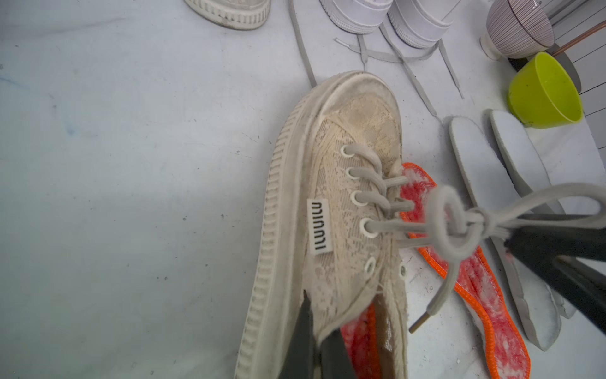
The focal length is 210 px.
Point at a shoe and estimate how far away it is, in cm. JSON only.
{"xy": [339, 138], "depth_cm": 12.3}
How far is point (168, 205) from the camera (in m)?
0.142
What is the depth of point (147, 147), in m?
0.145
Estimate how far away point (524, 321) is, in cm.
22.8
